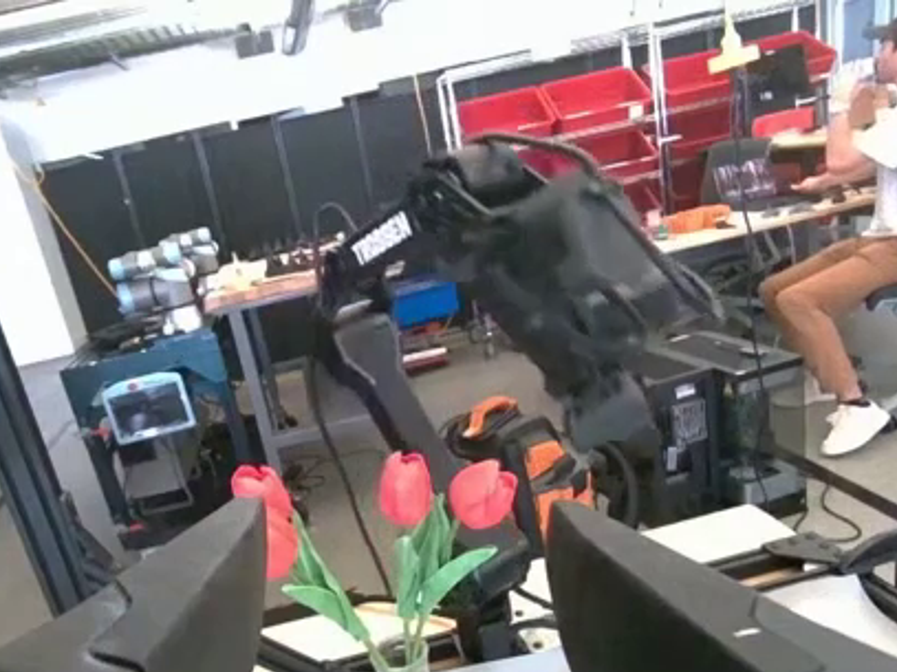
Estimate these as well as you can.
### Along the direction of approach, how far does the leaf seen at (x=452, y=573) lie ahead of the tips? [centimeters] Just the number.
31.1

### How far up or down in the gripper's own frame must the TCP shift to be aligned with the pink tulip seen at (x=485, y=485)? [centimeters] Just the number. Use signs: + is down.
15.9

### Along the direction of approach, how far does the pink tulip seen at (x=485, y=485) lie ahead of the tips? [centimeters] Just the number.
31.8

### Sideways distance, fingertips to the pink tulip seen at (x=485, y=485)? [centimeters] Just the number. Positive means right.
8.0

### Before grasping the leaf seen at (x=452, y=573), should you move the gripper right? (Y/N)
Y

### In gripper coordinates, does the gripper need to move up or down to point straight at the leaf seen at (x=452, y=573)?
down

